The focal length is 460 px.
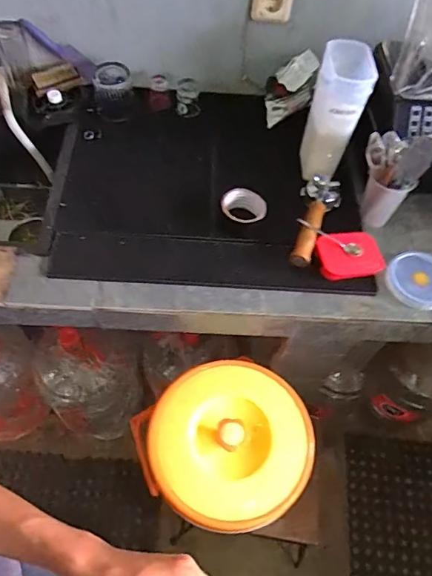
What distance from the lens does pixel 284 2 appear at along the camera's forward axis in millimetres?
933

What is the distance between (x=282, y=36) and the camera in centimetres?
100.5

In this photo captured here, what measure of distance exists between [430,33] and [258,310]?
549 millimetres

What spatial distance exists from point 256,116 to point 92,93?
1.212 ft

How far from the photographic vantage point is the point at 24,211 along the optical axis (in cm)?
112.7

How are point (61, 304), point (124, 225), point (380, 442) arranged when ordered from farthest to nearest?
point (380, 442), point (124, 225), point (61, 304)

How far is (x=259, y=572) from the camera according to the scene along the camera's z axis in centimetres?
133.1

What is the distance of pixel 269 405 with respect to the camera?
82.7 centimetres

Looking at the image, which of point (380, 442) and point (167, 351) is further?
point (380, 442)

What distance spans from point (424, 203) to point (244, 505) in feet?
2.304

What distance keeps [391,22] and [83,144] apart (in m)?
0.699

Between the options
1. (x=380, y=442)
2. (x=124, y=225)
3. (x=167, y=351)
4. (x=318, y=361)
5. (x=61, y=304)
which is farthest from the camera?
(x=380, y=442)

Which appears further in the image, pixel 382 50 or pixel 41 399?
pixel 41 399

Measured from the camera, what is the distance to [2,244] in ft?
2.699

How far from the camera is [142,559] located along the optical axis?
40.4 cm

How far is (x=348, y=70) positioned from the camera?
0.849 m

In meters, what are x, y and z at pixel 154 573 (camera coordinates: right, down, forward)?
(-0.052, 0.244, 0.386)

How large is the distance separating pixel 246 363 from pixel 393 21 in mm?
772

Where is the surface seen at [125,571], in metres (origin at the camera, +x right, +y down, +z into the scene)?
(-0.078, 0.244, 0.389)

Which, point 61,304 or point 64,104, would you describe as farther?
point 64,104

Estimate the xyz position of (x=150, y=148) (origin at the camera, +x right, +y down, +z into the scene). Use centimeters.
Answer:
(-14.5, -30.6, 101.0)

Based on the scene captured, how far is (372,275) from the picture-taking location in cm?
84.3

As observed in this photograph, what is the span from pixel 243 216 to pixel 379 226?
0.915ft
